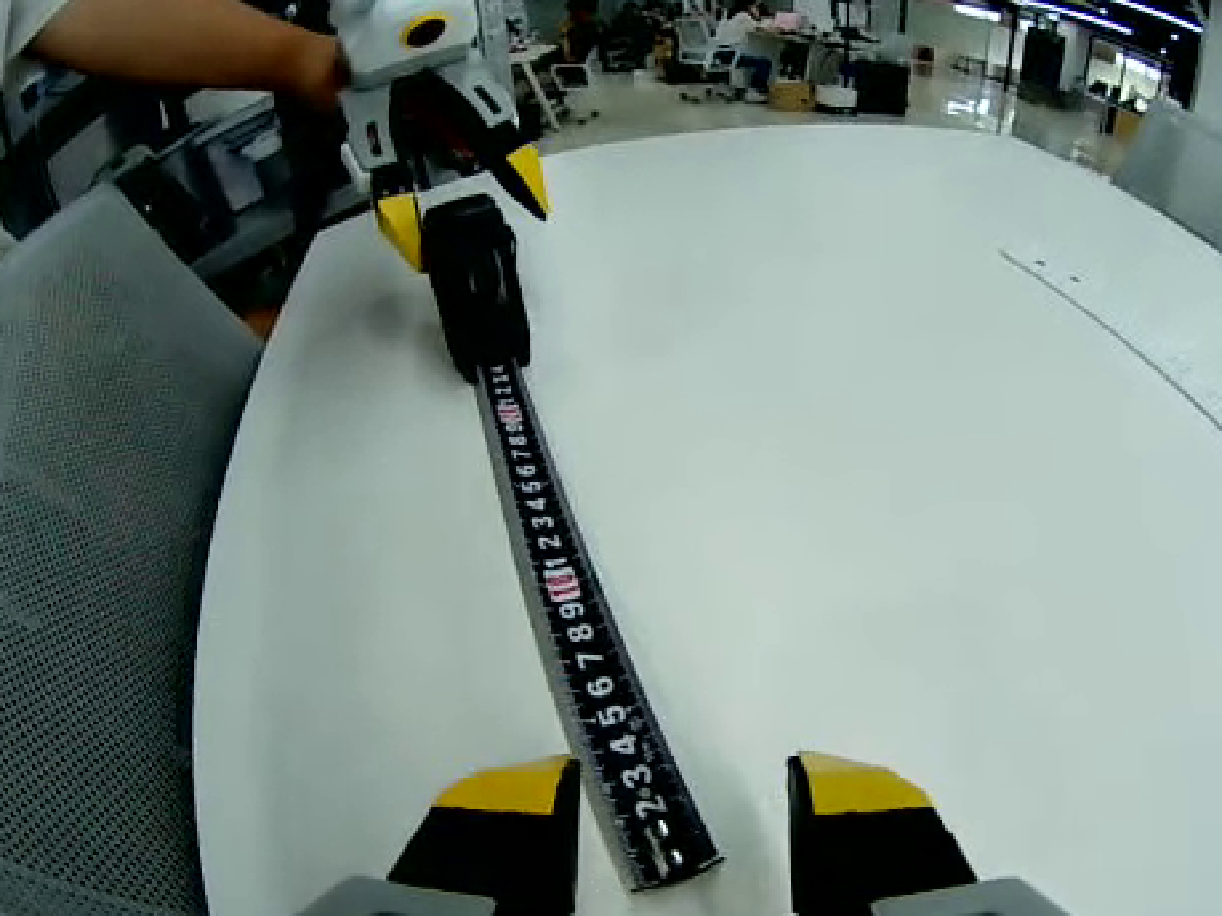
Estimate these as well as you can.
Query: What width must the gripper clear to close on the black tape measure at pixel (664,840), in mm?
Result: 25mm
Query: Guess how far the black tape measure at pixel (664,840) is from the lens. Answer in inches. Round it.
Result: 5in
